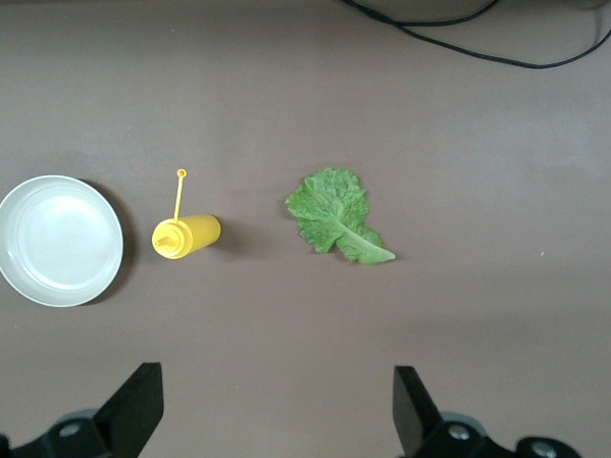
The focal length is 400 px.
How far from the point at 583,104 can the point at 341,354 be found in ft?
1.692

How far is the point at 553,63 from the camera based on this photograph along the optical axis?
22.26 inches

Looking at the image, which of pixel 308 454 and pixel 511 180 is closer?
pixel 511 180

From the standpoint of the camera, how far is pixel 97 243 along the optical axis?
1.969 feet

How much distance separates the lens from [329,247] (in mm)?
579

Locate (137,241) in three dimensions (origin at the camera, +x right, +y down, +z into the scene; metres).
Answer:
(-0.258, 0.019, 0.606)

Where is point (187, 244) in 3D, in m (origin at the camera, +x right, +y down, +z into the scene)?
(-0.138, 0.018, 0.463)

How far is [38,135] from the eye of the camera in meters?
0.598

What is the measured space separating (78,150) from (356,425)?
60.5 centimetres

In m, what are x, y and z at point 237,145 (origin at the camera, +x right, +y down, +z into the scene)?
(-0.102, -0.125, 0.589)

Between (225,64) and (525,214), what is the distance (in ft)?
1.631

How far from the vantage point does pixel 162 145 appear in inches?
23.33

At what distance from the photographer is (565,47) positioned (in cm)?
56.3

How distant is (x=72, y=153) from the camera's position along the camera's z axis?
23.55 inches

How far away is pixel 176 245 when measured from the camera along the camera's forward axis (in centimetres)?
45.1

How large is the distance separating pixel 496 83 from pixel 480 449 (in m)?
0.591

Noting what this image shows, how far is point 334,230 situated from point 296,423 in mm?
316

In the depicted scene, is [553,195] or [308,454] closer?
[553,195]

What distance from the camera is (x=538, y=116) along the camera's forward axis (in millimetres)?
572

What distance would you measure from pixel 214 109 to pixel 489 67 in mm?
406

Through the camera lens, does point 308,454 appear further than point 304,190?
Yes
